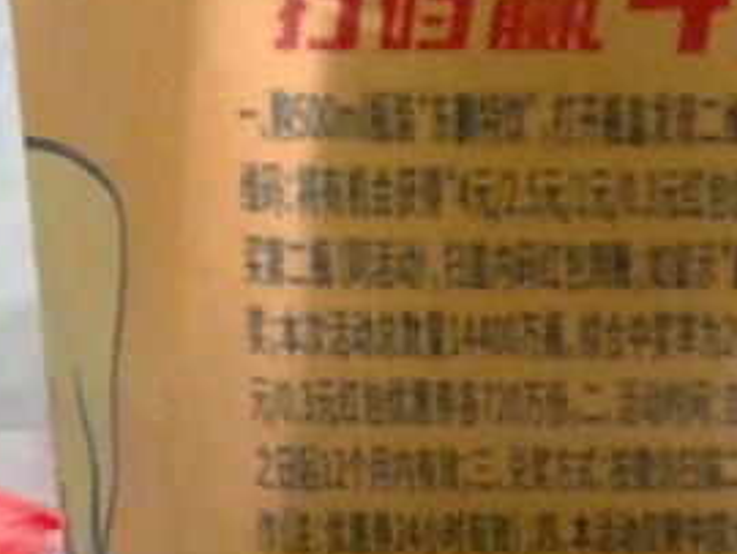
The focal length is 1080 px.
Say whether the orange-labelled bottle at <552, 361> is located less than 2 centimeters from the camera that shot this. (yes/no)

No.

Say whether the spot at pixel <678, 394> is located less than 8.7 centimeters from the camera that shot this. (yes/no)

Yes.

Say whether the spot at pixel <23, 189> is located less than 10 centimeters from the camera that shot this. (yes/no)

No.

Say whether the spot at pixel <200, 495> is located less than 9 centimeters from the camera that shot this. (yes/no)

Yes.

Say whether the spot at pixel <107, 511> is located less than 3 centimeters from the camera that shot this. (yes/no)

No.

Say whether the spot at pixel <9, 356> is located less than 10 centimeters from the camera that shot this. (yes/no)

No.

